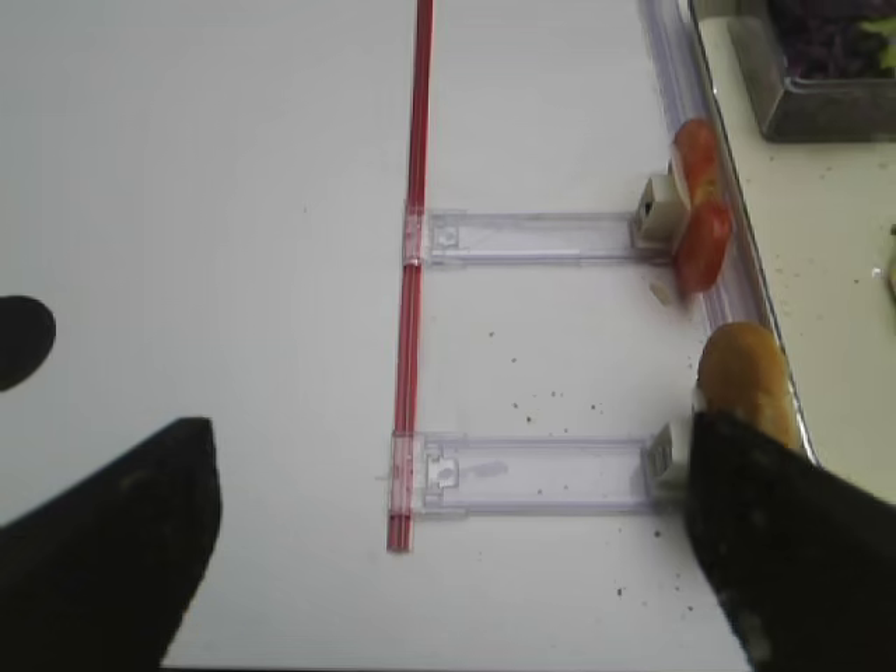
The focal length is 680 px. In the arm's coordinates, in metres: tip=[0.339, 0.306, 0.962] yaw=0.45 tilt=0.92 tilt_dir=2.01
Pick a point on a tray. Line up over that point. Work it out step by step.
Tray: at (762, 301)
Going straight down, the gripper lands at: (443, 617)
Gap right in the image ≈ 0.168 m
Gap up in the image ≈ 0.149 m
Image right, in the arm's axes = (cos(yaw), sin(yaw)) = (cos(0.45), sin(0.45)) = (0.900, 0.435)
Image up, in the arm's axes = (-sin(yaw), cos(yaw)) = (-0.435, 0.900)
Move = gap right × image right + gap up × image up = 0.168 × (0.900, 0.435) + 0.149 × (-0.435, 0.900) = (0.086, 0.207) m
New position = tip + move = (0.339, 0.306) + (0.086, 0.207) = (0.425, 0.513) m
Length of the move = √(0.086² + 0.207²) = 0.224 m
Lined up already (within 0.02 m)? 0.224 ≥ 0.02, so no
